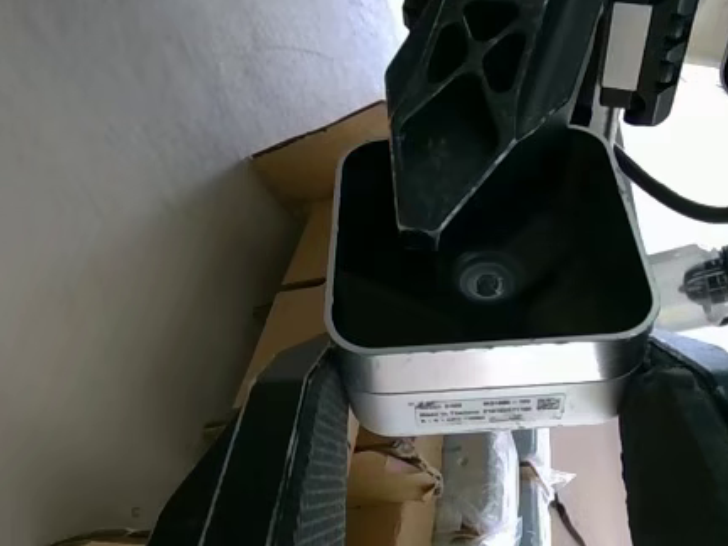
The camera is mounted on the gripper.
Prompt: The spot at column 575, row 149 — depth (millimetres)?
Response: approx. 110 mm

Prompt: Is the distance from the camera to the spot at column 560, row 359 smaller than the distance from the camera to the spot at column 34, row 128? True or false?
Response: true

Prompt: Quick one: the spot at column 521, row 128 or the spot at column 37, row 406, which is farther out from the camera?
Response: the spot at column 37, row 406

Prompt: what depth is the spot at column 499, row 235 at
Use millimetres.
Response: approx. 101 mm

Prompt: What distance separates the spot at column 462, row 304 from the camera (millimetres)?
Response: approx. 94 mm

